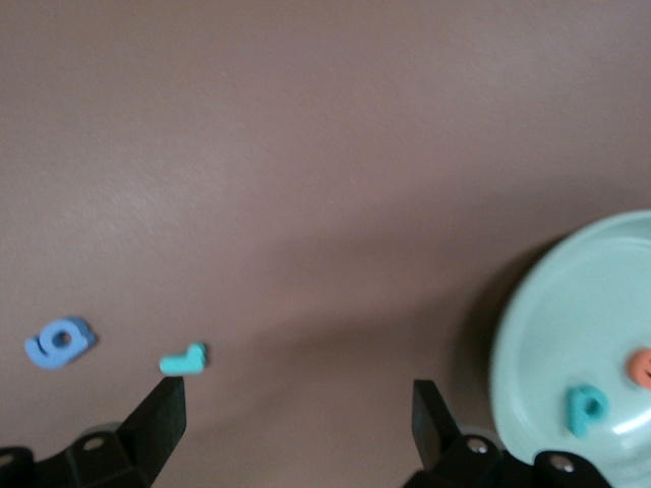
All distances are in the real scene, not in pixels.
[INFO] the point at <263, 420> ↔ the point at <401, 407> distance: 8.9 centimetres
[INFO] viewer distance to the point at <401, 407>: 25.5 centimetres
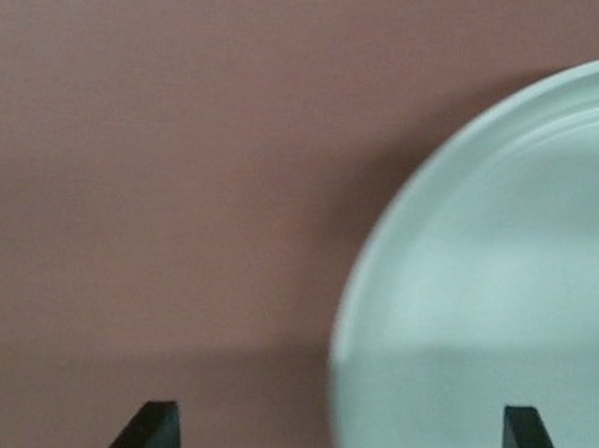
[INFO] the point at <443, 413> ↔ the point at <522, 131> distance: 9.7 centimetres
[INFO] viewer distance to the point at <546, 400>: 22.7 centimetres
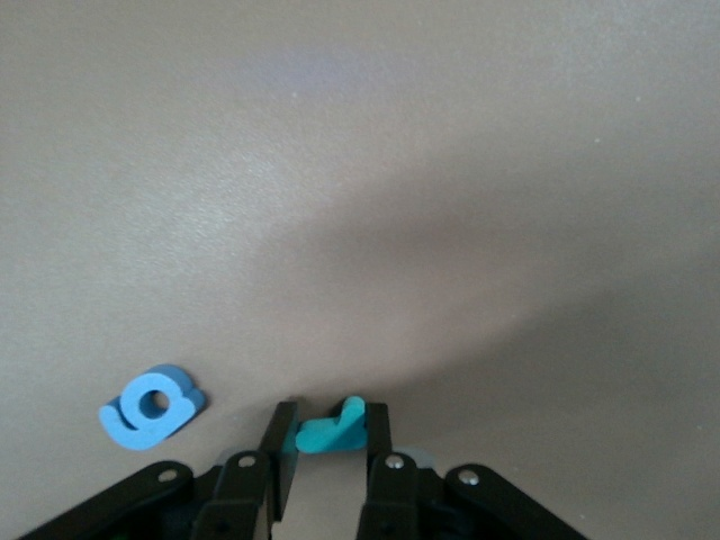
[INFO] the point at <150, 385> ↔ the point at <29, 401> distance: 5.4 centimetres
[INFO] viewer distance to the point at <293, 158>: 15.1 centimetres
